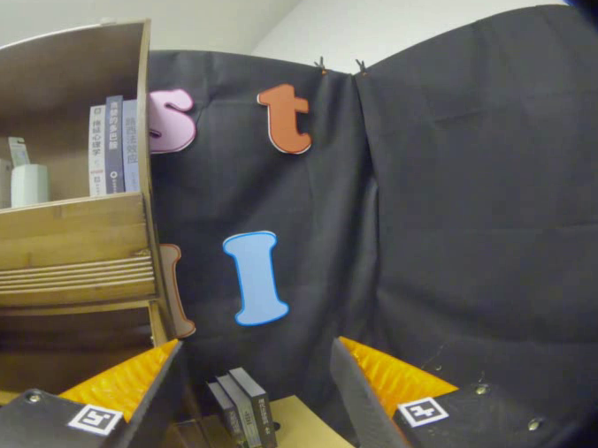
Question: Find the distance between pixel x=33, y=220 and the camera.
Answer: About 236 millimeters.

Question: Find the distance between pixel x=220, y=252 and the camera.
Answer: About 704 millimeters.

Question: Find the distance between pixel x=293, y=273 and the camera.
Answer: About 792 millimeters.

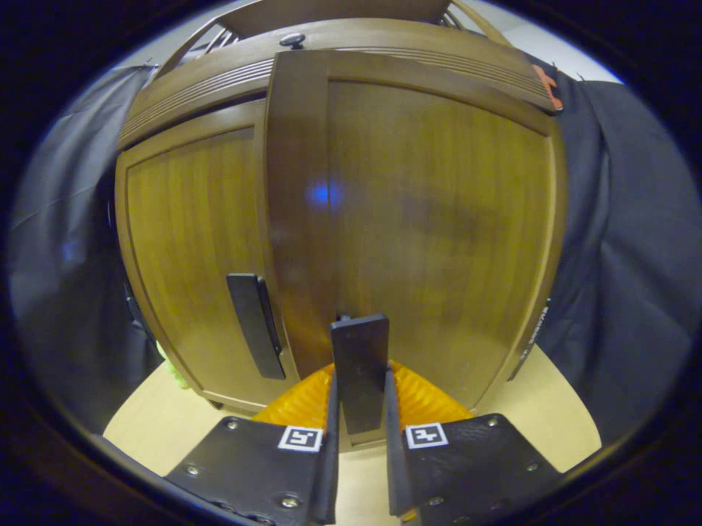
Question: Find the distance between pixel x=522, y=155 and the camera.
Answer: About 145 millimeters.

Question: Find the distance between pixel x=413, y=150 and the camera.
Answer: About 145 millimeters.

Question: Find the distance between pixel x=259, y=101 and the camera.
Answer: About 138 millimeters.

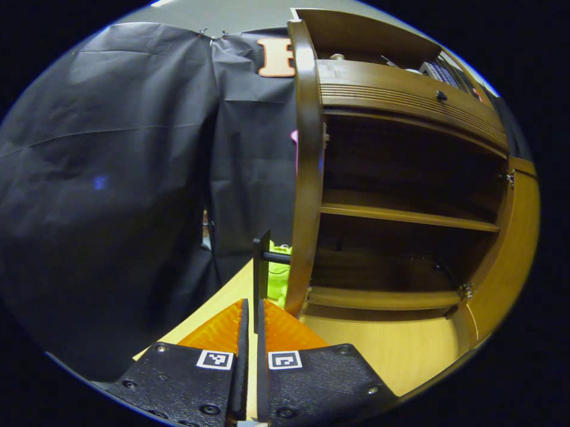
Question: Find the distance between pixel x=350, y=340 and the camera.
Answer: About 386 millimeters.

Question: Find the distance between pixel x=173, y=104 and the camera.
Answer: About 428 millimeters.

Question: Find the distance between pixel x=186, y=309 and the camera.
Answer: About 625 millimeters.

